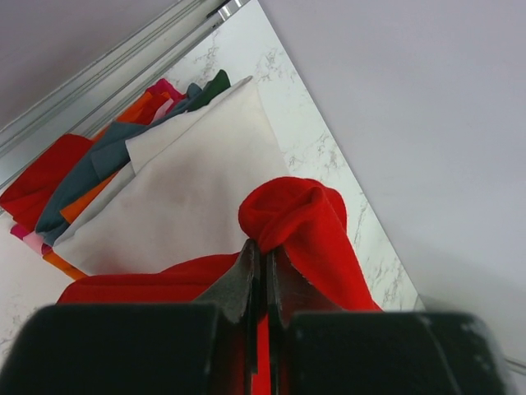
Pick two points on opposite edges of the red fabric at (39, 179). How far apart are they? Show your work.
True span ≈ 10.1 cm
Edges: (13, 219), (71, 134)
Span in the image = sqrt((71 - 13)^2 + (219 - 134)^2) = 103 px
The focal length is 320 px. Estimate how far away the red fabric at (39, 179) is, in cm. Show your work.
Distance = focal length * true span / span in the image = 320 * 10.1 / 103 = 31.4 cm
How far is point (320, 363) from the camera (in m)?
0.030
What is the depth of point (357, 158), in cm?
65.6
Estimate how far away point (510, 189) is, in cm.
50.2
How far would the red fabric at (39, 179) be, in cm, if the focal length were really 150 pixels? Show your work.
Distance = focal length * true span / span in the image = 150 * 10.1 / 103 = 14.7 cm
